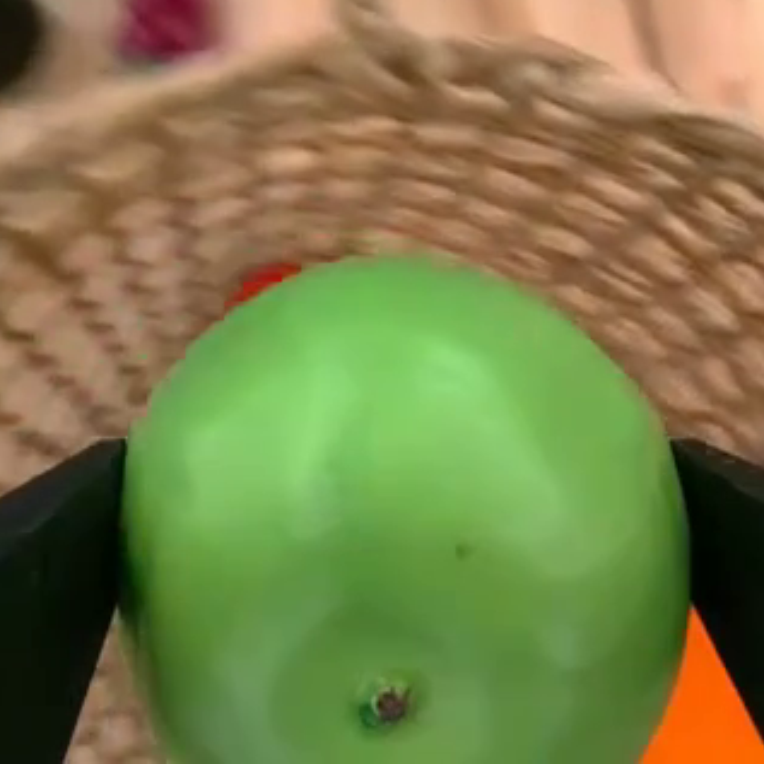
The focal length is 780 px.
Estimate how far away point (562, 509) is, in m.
0.080
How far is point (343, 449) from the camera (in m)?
0.080
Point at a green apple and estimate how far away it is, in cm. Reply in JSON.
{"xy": [401, 497], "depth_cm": 7.8}
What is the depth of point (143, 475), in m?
0.092
